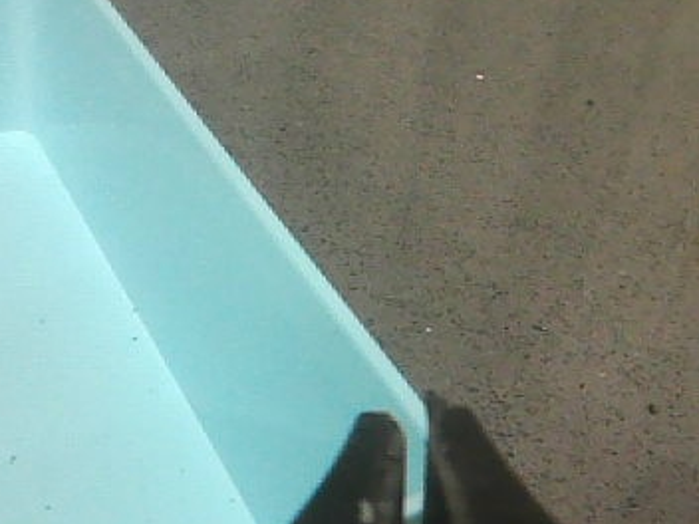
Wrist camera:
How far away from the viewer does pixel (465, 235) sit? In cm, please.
About 44.3 cm
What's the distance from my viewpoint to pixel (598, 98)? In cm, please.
About 56.8 cm
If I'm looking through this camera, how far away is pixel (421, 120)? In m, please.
About 0.518 m
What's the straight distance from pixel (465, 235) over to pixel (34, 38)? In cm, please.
About 19.8 cm
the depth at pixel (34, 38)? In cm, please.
About 39.8 cm
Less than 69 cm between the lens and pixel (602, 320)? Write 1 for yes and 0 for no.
1
